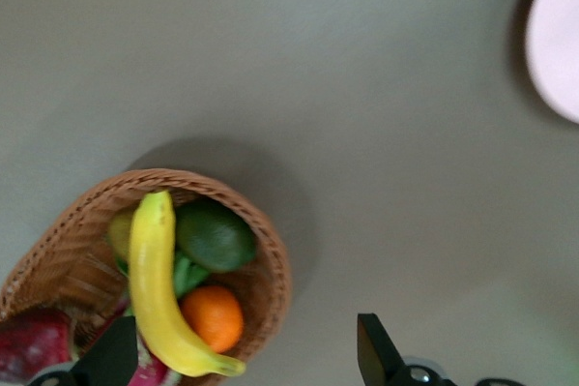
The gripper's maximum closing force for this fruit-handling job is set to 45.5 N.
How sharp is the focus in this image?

The image is somewhat soft and slightly blurred.

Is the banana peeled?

No, it is unpeeled.

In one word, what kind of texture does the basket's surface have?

Woven

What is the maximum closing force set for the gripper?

45.5 N

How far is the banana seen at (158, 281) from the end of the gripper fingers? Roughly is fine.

21 centimetres

